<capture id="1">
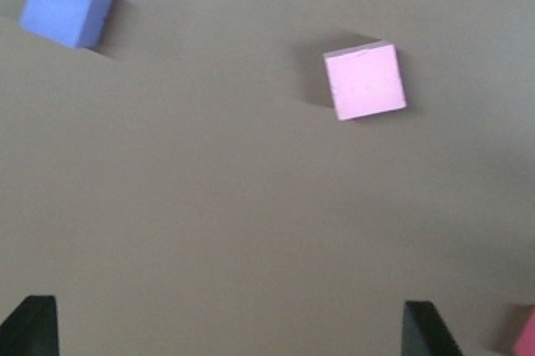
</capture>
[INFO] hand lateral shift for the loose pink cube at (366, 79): 10.0 centimetres right.
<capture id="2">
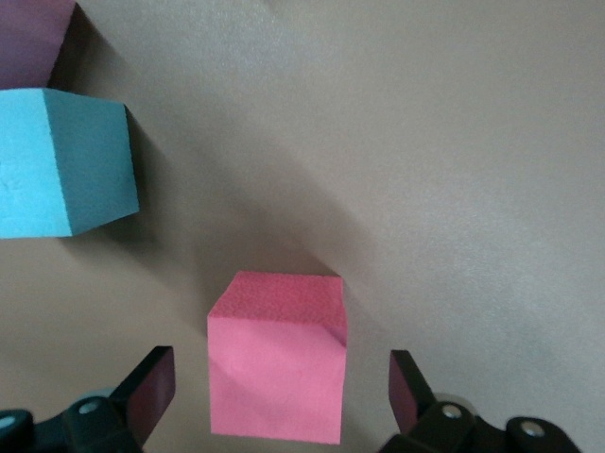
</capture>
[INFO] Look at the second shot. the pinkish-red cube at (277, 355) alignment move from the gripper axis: 0.2 centimetres left, then 1.0 centimetres up.
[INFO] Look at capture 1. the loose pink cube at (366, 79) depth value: 53.9 centimetres.
